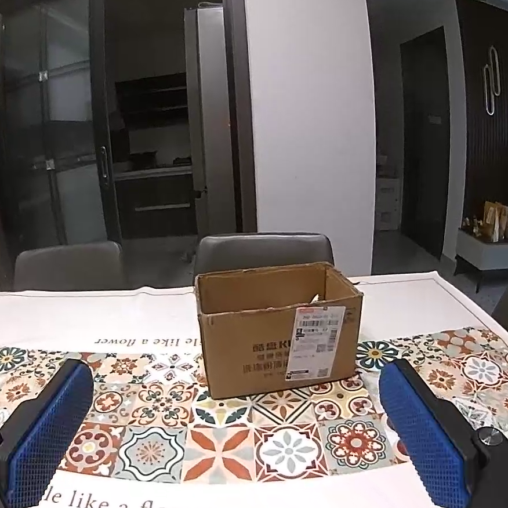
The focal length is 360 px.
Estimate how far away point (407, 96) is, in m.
3.049
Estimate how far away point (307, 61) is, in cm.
140.2
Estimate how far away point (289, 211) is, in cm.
165.1
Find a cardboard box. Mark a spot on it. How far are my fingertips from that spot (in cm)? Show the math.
Where the fingertips would meet: at (235, 354), depth ≈ 13.1 cm
Cardboard box: at (267, 339), depth ≈ 47.7 cm
Forward = object depth - fingertip depth = 47.7 - 13.1 = 34.6 cm
Right of the fingertips ≈ 4.3 cm
Down from the fingertips ≈ 7.1 cm
Straight-line distance = sqrt(forward^2 + right^2 + down^2) = sqrt(34.6^2 + 4.3^2 + 7.1^2) = 35.6 cm
